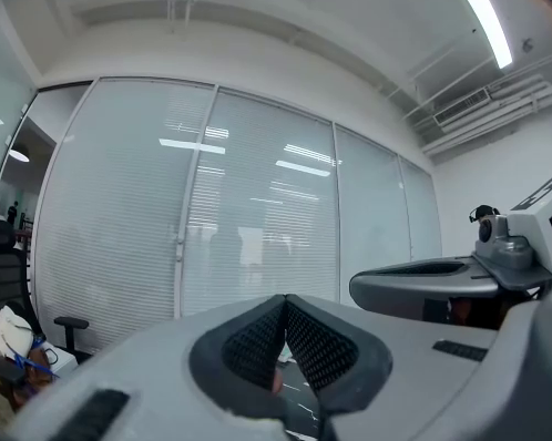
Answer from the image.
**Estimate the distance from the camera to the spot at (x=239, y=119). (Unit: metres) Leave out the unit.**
1.09

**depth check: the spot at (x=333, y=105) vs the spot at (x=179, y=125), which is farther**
spot at (x=333, y=105)

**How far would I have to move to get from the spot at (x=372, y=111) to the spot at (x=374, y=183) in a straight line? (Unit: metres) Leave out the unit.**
1.07

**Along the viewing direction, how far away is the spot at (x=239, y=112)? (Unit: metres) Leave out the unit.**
1.10

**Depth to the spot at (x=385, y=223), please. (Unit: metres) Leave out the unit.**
1.43

